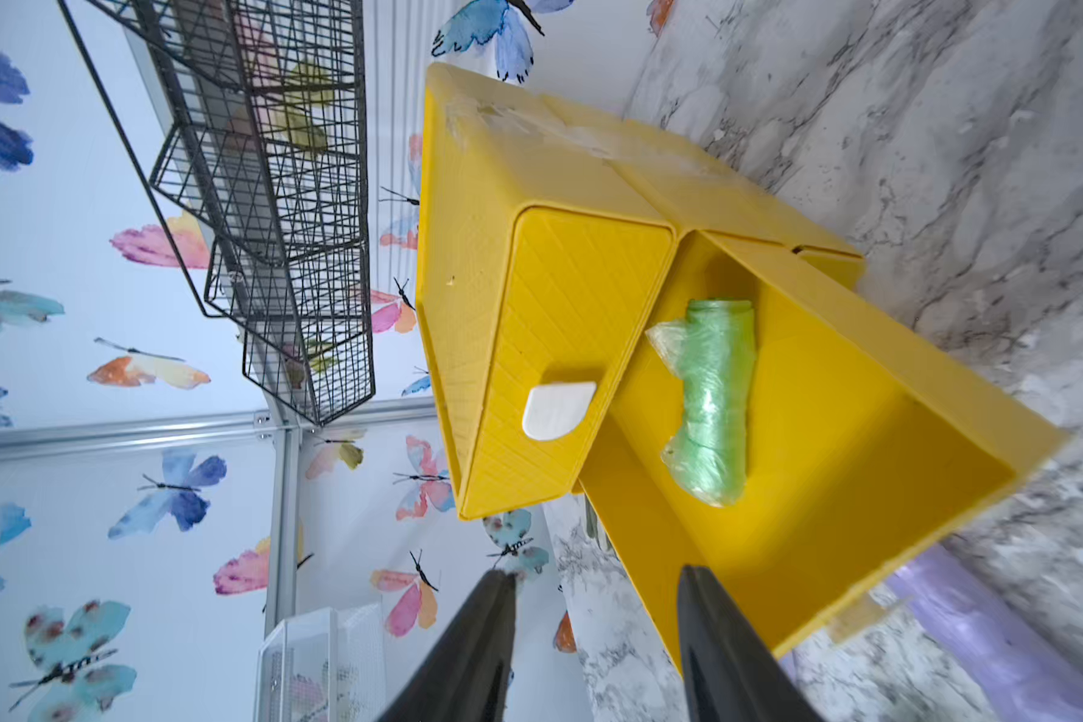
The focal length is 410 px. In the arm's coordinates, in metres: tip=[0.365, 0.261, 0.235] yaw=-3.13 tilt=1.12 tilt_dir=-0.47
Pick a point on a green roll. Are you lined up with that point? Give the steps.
Green roll: at (706, 346)
Where the gripper would land if it went straight down: (995, 464)
Error right in the image ≈ -0.076 m
Error up in the image ≈ 0.055 m
Image right, in the arm's axes = (cos(yaw), sin(yaw)) = (cos(-3.13), sin(-3.13)) = (-1.000, -0.012)
Image up, in the arm's axes = (-sin(yaw), cos(yaw)) = (0.012, -1.000)
Move = error right × image right + error up × image up = -0.076 × (-1.000, -0.012) + 0.055 × (0.012, -1.000) = (0.077, -0.054) m
Target = tip + move = (0.365, 0.261) + (0.077, -0.054) = (0.442, 0.207) m
Length of the move = √(0.077² + (-0.054)²) = 0.094 m
Lined up (within 0.02 m)? 0.094 ≥ 0.02, so no
